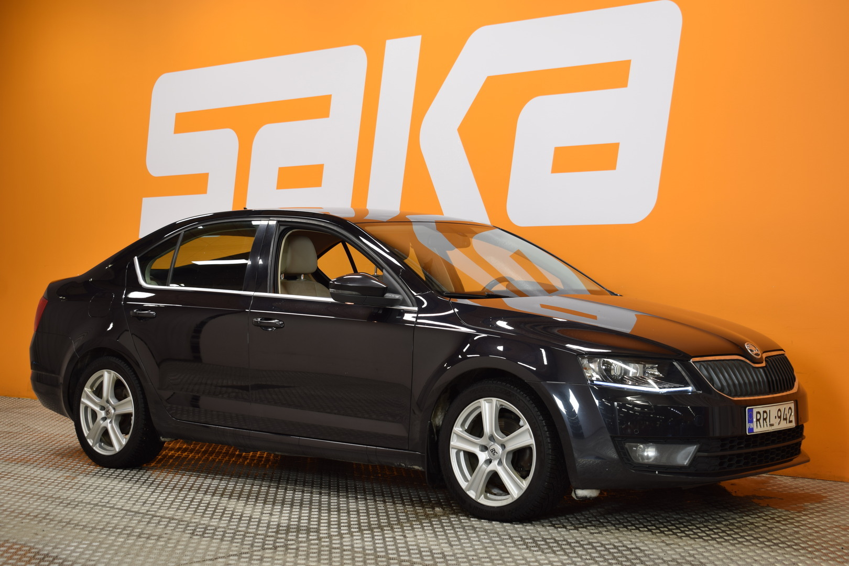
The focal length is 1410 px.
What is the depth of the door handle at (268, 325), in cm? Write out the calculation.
Opposite edges: (252, 322), (284, 325)
Physical span ≈ 15.9 cm
Span in pixels = √((284 − 252)² + (325 − 322)²) = 32 px
Distance = focal length × physical span ÷ span in pixels = 1410 × 15.9 ÷ 32 = 700.6 cm
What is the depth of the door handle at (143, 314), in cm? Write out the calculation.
Opposite edges: (130, 313), (156, 314)
Physical span ≈ 14.1 cm
Span in pixels = √((156 − 130)² + (314 − 313)²) = 26 px
Distance = focal length × physical span ÷ span in pixels = 1410 × 14.1 ÷ 26 = 764.7 cm
